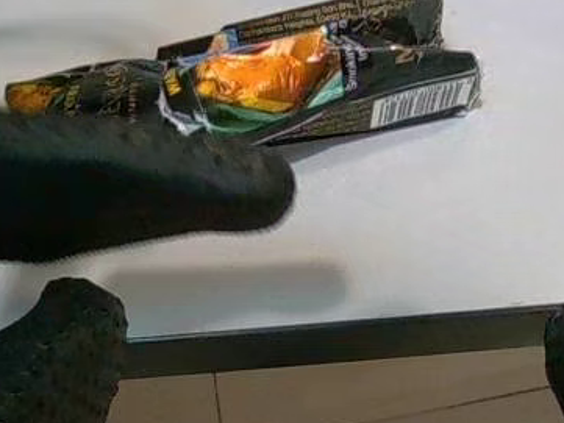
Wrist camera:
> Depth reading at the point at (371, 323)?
140 mm
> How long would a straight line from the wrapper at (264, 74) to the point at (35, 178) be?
83 mm
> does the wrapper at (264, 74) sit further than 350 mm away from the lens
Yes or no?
no
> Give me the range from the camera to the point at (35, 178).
89 mm
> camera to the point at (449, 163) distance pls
174 mm
